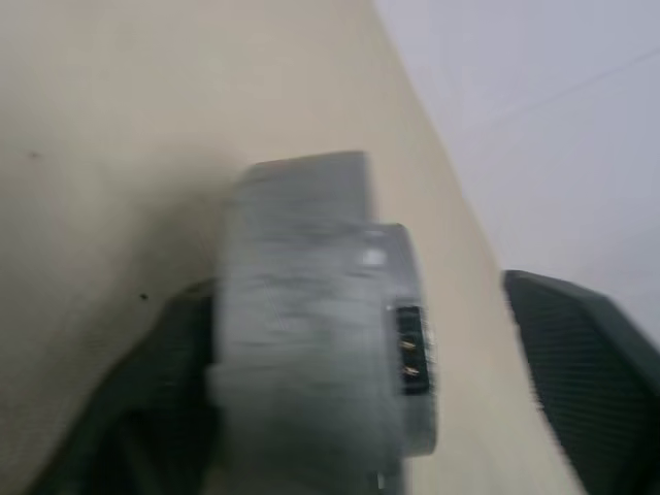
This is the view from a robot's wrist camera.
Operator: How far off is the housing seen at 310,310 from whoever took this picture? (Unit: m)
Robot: 0.064
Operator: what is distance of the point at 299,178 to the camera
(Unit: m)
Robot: 0.080
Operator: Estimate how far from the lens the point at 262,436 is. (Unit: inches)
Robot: 2.4
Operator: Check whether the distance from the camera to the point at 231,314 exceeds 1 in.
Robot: Yes
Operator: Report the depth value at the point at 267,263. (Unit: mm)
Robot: 68
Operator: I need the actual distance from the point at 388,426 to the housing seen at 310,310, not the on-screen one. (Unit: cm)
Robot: 2.1
